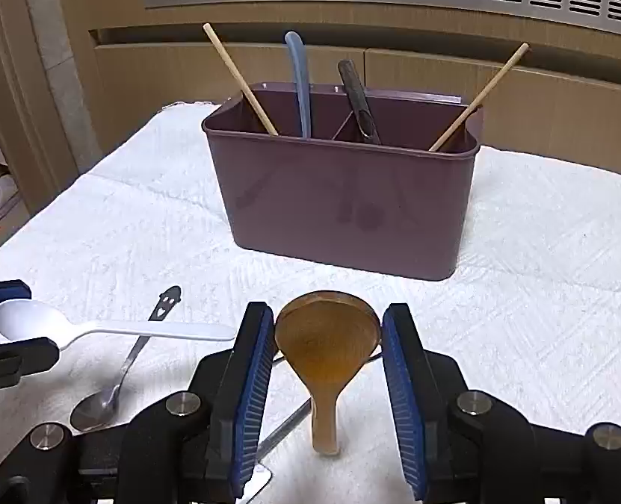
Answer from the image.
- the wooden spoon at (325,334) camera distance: 0.134 m
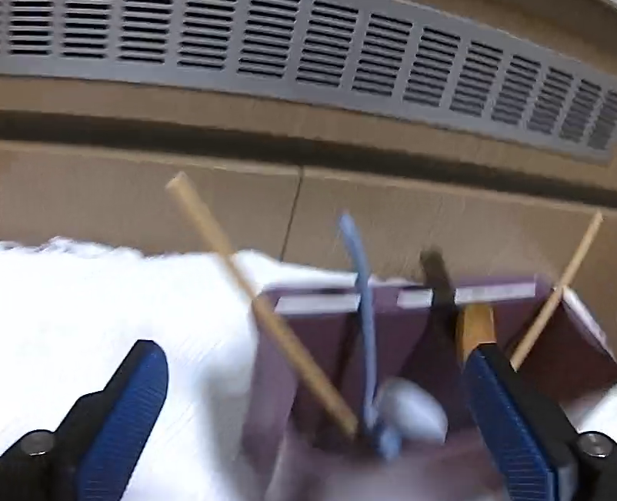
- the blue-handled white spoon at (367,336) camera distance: 0.212 m
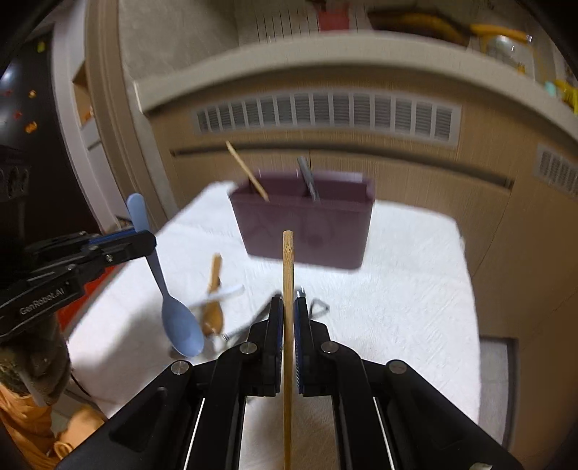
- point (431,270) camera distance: 0.278 m
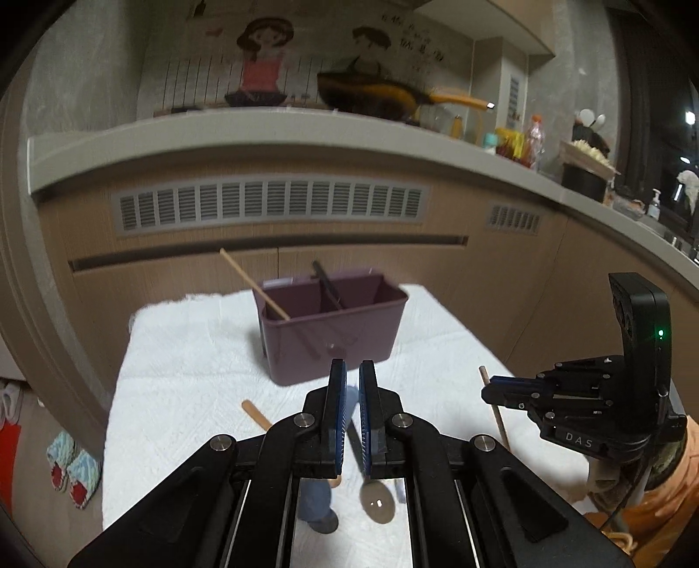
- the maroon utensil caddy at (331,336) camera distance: 0.313 m
